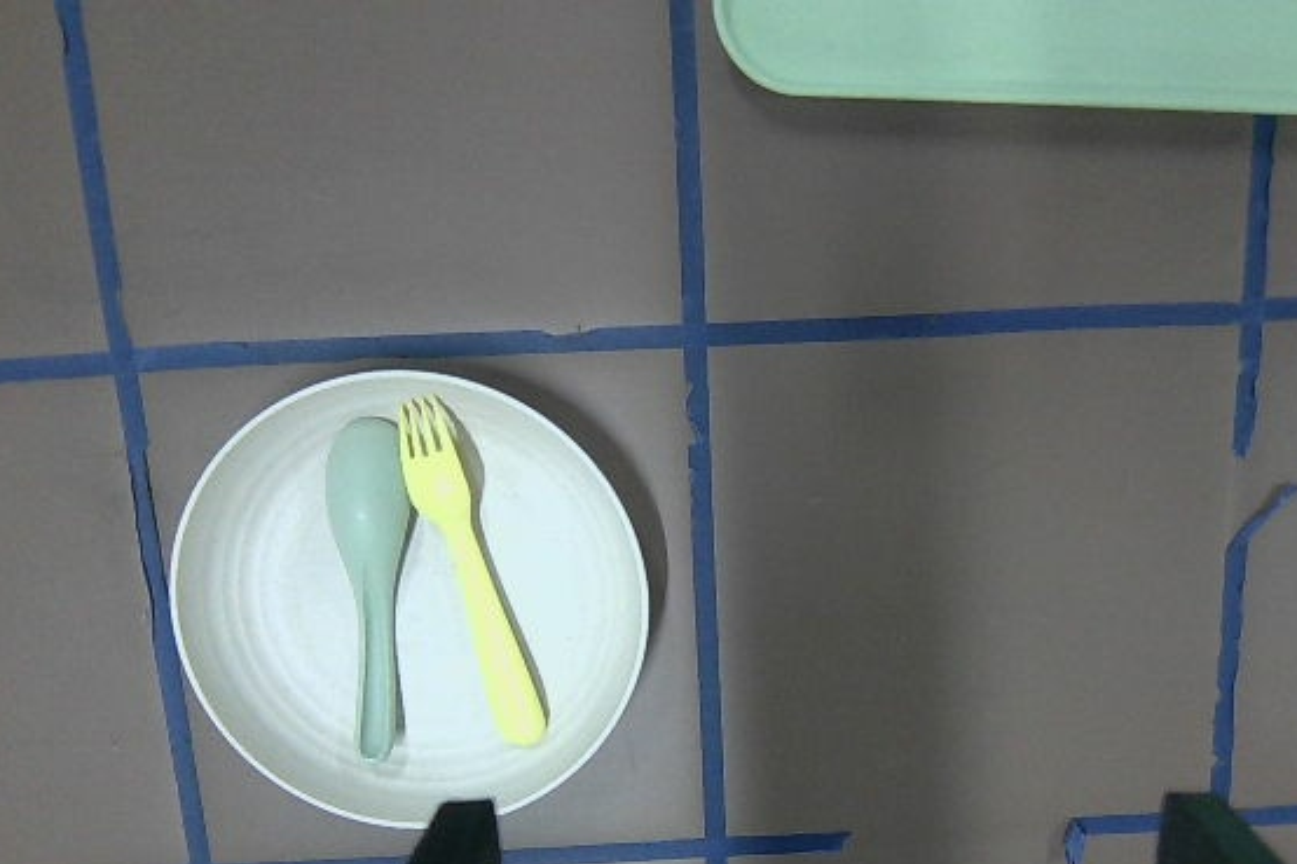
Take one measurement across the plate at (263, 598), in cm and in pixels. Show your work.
Actual size ≈ 19.9 cm
Opposite edges: (176, 640), (639, 554)
Apparent size = √((639 - 176)² + (640 - 554)²) = 471 px
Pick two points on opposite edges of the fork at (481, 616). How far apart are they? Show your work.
Actual size ≈ 15.6 cm
Opposite edges: (412, 401), (522, 742)
Apparent size = √((522 - 412)² + (742 - 401)²) = 358 px
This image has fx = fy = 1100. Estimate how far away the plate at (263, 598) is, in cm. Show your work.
Depth = focal length · actual size / apparent size = 1100 · 19.9 / 471 = 46.5 cm
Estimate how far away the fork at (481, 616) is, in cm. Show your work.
Depth = focal length · actual size / apparent size = 1100 · 15.6 / 358 = 47.9 cm
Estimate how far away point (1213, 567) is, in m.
0.49
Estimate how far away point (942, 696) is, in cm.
50.3
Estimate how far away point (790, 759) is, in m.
0.51
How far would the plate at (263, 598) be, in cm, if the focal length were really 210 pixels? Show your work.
Depth = focal length · actual size / apparent size = 210 · 19.9 / 471 = 8.9 cm
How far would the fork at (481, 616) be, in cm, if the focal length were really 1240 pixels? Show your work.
Depth = focal length · actual size / apparent size = 1240 · 15.6 / 358 = 54.0 cm
